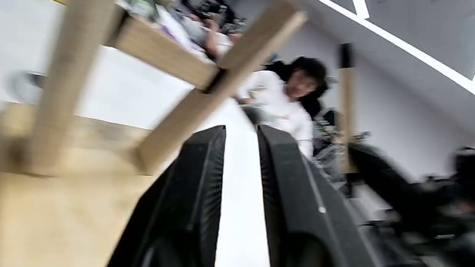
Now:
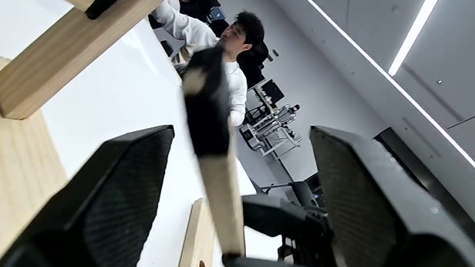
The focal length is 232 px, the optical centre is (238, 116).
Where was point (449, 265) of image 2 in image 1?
on the gripper
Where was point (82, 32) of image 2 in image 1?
[200, 104]
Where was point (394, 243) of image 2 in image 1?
on the gripper
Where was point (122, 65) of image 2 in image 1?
hidden
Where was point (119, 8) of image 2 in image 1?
[226, 82]
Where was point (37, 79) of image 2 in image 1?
[170, 144]
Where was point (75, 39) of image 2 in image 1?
[195, 110]
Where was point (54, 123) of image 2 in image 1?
hidden
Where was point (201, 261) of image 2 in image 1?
out of view
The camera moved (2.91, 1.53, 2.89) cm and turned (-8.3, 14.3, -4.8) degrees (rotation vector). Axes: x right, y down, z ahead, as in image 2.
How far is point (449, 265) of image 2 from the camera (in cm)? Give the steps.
Match in image 1: it moves with the camera, so can't triangulate
Depth: about 4.1 cm
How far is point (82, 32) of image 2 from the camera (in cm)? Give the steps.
Match in image 1: (200, 104)
Lens distortion: small
Corrected for the turn = (200, 104) rotated by (8.3, -14.3, 4.8) degrees = (138, 61)
Parallax in x = 138 - 82 = 56 px
Pixels from centre = 138 - 238 = -100 px
Depth = (focal length * move right - pixels from centre * move ahead) / parallax = (232 * 2.91 - (-100) * 2.89) / 56 = (675.12 - (-289)) / 56 = 964.12 / 56 = 17.2 cm
